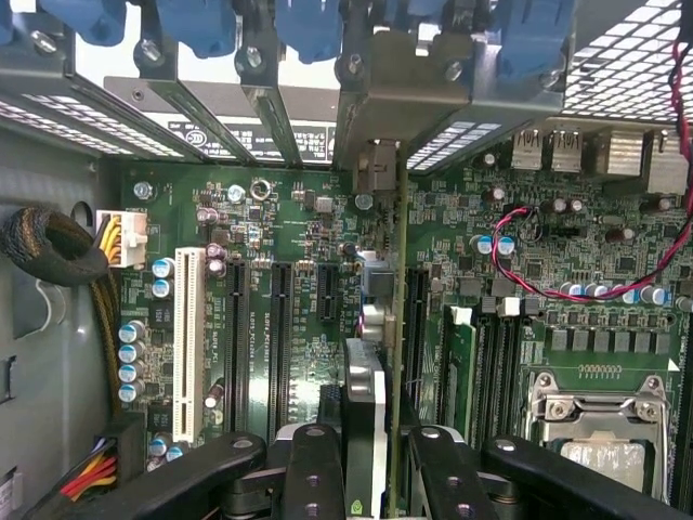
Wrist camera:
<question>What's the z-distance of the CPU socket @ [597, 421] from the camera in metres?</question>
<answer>0.206</answer>
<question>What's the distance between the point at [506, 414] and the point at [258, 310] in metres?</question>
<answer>0.131</answer>
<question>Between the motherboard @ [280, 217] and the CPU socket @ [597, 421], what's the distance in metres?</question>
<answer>0.182</answer>
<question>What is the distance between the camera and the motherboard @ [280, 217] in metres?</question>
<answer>0.197</answer>
